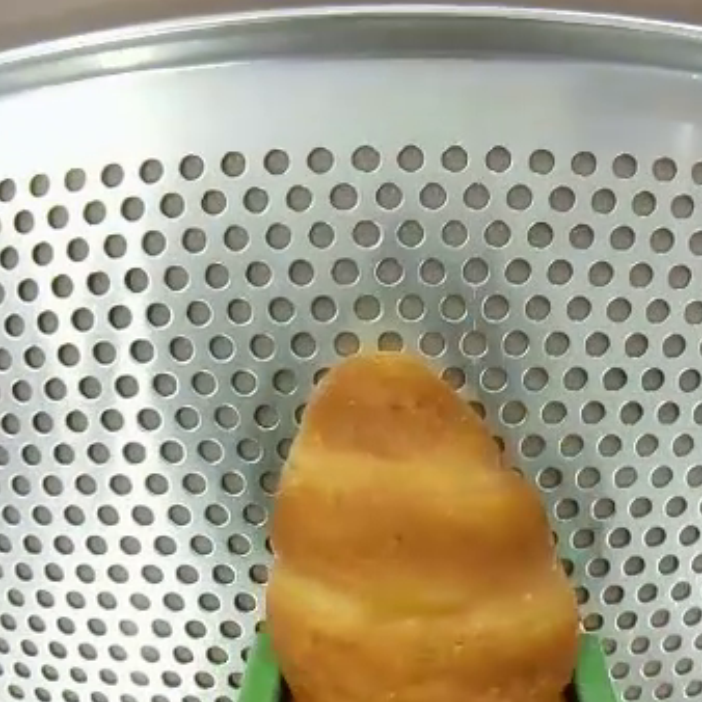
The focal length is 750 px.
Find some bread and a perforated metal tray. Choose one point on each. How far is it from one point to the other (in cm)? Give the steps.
Bread: pixel (420, 605), depth: about 11.2 cm
Perforated metal tray: pixel (65, 273), depth: about 13.4 cm
Difference in the image plane: about 9.2 cm
Depth difference = 13.4 - 11.2 = 2.2 cm
Distance = sqrt(difference in the image plane^2 + depth difference^2) = sqrt(9.2^2 + 2.2^2) = 9.5 cm
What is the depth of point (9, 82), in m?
0.12
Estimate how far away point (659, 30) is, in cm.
11.4
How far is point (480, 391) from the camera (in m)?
0.14
